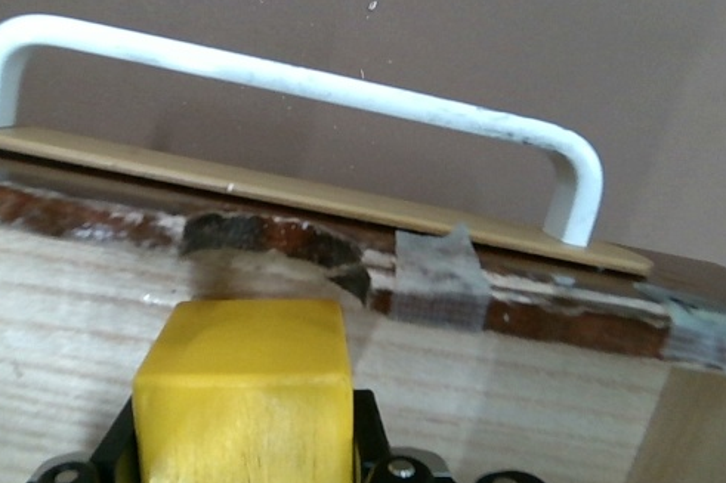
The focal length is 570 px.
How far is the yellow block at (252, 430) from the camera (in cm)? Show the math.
Actual size: about 4.9 cm
Opposite edges: (137, 432), (352, 429)
Size in pixels = sqrt((352 - 137)^2 + (432 - 429)^2) = 215 px
Depth = focal length * actual size / size in pixels = 570 * 4.9 / 215 = 13.0 cm
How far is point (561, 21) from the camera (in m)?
0.282
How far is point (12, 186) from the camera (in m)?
0.111
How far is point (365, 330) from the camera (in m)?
0.186
